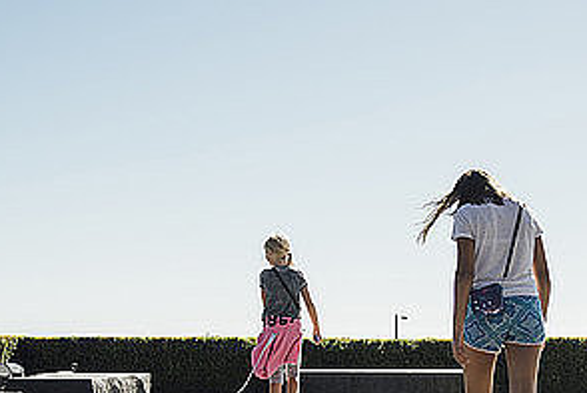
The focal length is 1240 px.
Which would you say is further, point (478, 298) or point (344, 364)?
point (344, 364)

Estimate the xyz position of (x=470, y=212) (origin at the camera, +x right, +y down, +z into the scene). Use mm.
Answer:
(1052, 97, 7381)

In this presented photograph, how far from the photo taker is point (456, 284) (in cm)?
734

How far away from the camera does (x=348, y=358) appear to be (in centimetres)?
2227

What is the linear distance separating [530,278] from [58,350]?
647 inches

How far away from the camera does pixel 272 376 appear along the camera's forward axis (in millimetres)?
12067

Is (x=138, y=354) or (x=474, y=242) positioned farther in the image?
(x=138, y=354)

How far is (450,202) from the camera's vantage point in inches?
302

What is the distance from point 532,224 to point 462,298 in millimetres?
634

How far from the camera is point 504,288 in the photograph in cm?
733

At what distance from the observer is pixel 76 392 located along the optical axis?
13.5m

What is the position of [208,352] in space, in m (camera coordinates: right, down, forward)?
(-1.54, 2.82, 22.27)

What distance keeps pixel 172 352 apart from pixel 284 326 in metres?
10.6

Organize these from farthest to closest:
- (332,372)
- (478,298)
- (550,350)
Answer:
1. (550,350)
2. (332,372)
3. (478,298)

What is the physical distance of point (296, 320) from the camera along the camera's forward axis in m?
12.1

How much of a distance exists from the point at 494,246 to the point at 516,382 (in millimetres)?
817

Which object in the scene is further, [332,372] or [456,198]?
[332,372]

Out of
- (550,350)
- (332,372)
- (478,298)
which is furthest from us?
(550,350)

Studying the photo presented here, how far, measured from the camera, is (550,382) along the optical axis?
21.8 m

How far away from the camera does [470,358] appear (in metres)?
7.38

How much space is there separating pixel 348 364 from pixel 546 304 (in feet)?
48.9

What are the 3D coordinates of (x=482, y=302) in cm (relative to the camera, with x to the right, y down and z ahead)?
(111, 63, 729)

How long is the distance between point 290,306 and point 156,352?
1068 cm
